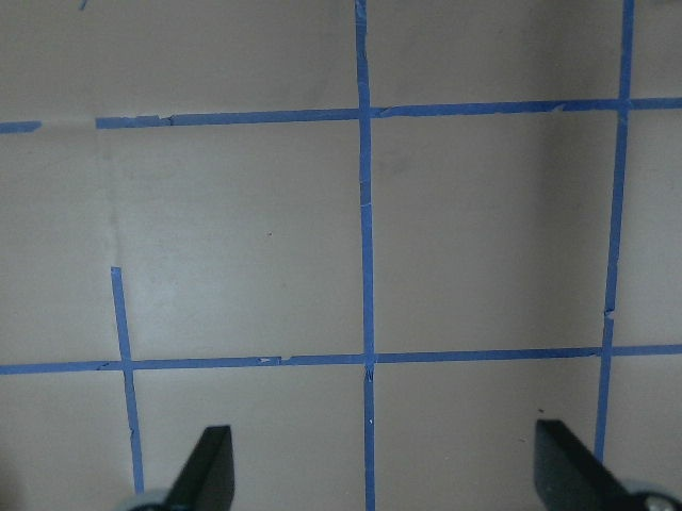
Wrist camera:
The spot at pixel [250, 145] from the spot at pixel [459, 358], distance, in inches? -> 11.5 inches
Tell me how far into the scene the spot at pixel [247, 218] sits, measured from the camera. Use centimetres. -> 47.6 centimetres
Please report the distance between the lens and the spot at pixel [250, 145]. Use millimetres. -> 463 millimetres
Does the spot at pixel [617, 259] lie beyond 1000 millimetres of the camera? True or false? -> false
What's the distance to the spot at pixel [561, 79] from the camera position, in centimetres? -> 44.9 centimetres
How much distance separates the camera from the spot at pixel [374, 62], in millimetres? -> 448 millimetres
